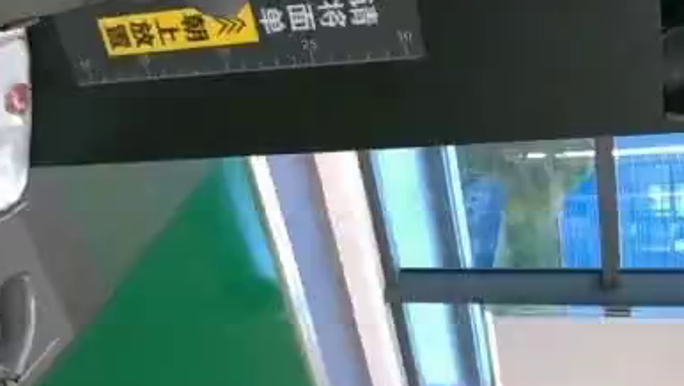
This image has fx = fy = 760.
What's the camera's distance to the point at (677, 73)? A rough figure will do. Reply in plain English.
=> The camera is separated from the point at (677, 73) by 33 cm.
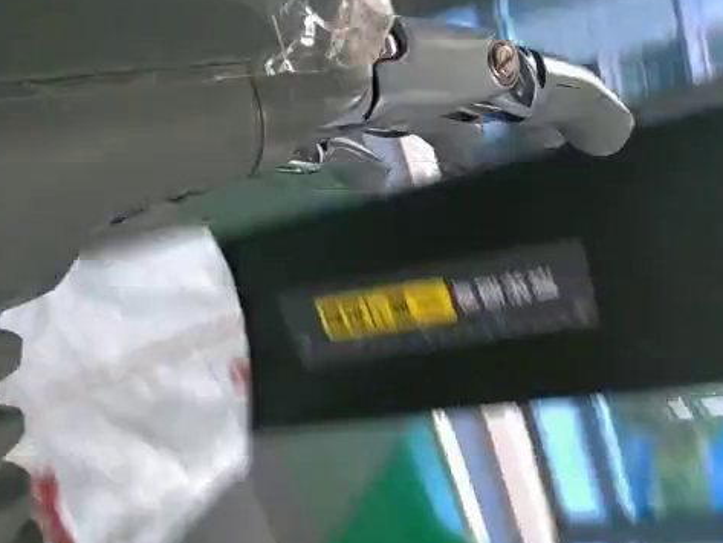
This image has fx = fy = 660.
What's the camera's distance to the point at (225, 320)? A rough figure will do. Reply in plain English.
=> The camera is separated from the point at (225, 320) by 47 cm.
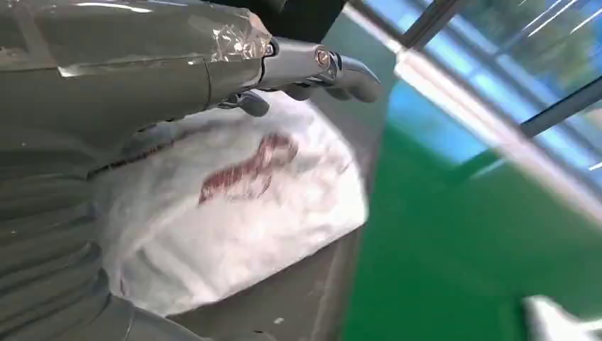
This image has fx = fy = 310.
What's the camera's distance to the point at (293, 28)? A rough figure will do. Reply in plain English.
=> The camera is separated from the point at (293, 28) by 32 cm.
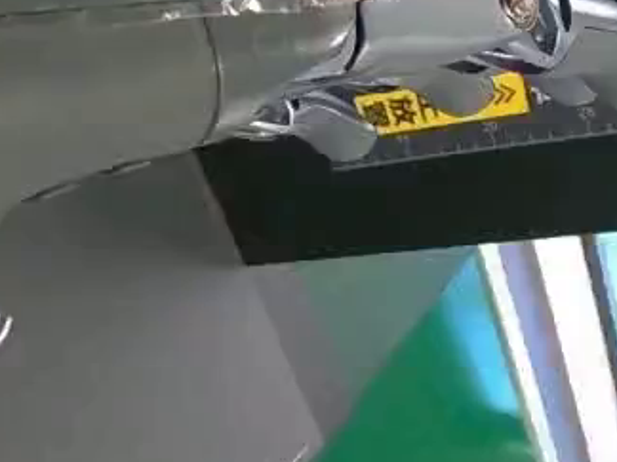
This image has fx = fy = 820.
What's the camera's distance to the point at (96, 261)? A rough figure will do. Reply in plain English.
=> The camera is separated from the point at (96, 261) by 44 cm.
